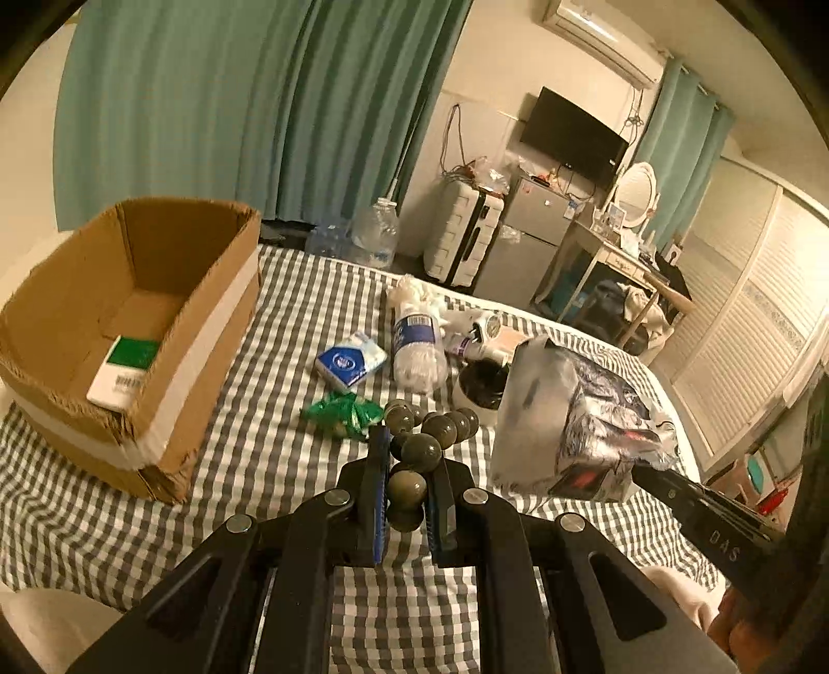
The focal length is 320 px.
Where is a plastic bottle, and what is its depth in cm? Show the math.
Pixel: (375, 228)
Edge pixels: (351, 233), (399, 233)
Apparent span = 399 - 351 = 48 px
Real span: about 24.1 cm
Depth = focal length * real span / apparent span = 320 * 24.1 / 48 = 160.7 cm
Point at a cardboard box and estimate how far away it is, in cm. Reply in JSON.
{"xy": [165, 270], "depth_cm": 33.0}
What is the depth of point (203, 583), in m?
0.045
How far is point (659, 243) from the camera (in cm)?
175.5
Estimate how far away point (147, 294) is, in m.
0.343
